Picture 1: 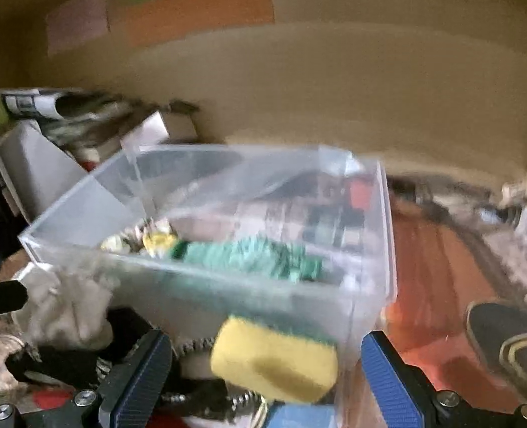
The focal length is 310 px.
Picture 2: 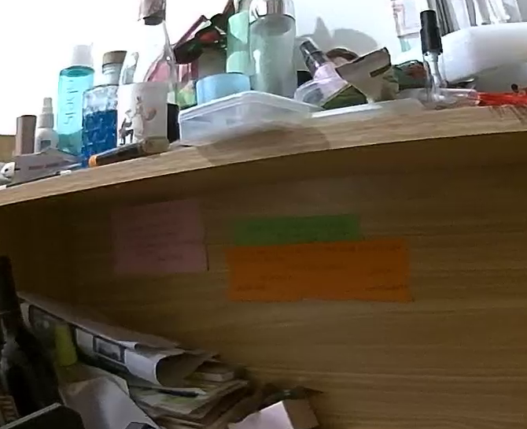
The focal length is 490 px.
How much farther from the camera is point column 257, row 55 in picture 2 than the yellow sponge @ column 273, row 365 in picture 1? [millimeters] 280 millimetres
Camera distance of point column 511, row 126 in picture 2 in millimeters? 221 millimetres
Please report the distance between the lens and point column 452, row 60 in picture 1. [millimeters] 261 millimetres
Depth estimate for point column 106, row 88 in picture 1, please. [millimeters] 405 millimetres
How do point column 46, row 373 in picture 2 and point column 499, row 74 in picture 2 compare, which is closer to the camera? Point column 499, row 74 in picture 2
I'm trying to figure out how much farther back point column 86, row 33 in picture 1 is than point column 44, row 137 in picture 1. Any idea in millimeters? 48 millimetres
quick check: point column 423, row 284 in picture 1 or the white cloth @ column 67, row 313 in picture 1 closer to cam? The white cloth @ column 67, row 313 in picture 1
